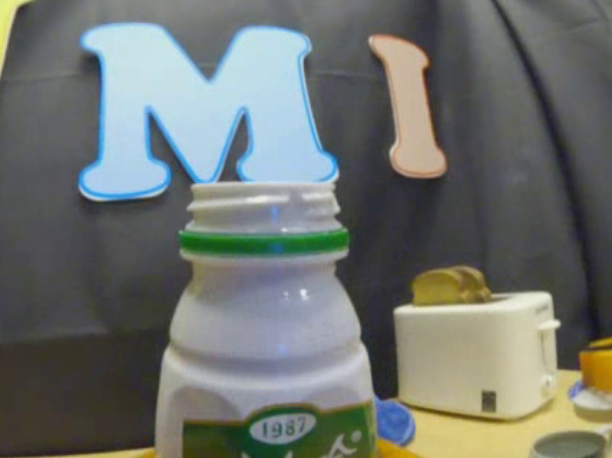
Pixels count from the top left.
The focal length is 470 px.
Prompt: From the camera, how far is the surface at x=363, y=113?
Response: 76.5 cm

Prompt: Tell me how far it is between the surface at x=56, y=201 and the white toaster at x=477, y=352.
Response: 59.0 cm

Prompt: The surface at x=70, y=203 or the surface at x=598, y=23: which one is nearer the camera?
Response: the surface at x=70, y=203

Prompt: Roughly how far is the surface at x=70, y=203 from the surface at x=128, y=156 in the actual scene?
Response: 10.7 cm

